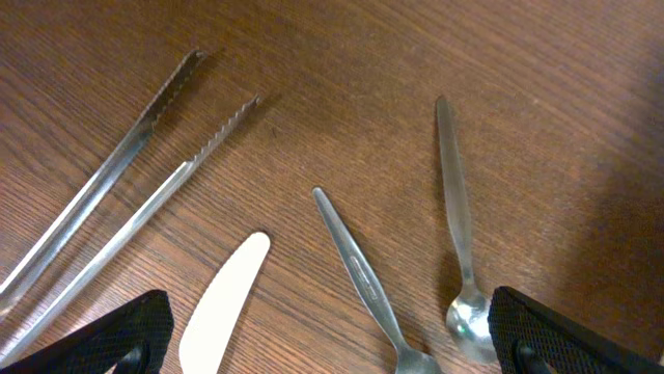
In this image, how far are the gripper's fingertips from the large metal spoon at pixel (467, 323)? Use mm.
About 107 millimetres
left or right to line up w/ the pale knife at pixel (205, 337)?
Left
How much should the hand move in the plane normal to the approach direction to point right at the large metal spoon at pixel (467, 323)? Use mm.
Right by 69 millimetres and down by 64 millimetres
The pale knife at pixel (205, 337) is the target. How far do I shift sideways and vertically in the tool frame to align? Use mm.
Left by 64 millimetres and down by 72 millimetres
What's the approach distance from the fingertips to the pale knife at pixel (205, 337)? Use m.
About 0.050 metres
